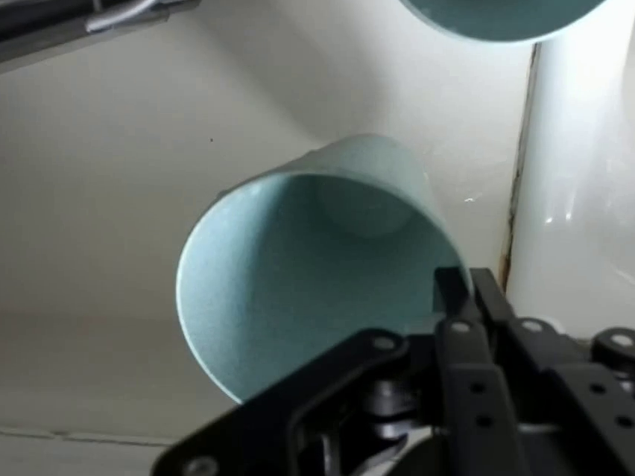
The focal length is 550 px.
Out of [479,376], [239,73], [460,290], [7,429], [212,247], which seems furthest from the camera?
[7,429]

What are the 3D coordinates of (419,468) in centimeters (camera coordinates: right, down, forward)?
(1.6, 3.7, 8.6)

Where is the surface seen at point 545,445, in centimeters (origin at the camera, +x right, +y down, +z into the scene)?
(3.8, 3.5, 8.9)

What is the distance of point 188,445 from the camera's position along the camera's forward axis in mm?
92

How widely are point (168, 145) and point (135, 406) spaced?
0.16 meters

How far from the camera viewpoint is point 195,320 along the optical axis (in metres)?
0.17

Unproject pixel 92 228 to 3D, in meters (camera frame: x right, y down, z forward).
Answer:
(-0.147, -0.006, 0.374)

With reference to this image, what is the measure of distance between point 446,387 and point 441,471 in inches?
0.64

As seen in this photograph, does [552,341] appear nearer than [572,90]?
Yes

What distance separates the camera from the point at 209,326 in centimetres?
17.2

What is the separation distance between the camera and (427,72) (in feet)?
0.96

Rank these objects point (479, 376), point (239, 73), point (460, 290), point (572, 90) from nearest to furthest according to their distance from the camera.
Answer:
1. point (479, 376)
2. point (460, 290)
3. point (572, 90)
4. point (239, 73)

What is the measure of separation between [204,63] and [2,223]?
18.4 centimetres

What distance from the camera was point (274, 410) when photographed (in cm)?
9.9

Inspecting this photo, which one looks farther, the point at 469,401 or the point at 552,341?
the point at 552,341

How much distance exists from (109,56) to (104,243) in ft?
0.41

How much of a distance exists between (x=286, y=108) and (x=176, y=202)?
0.317 feet

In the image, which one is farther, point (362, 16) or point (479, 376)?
point (362, 16)

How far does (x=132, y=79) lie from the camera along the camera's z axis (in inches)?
12.70

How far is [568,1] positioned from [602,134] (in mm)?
137

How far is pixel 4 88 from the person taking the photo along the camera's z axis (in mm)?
338

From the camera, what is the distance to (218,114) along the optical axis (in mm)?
324

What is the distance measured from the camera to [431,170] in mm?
317
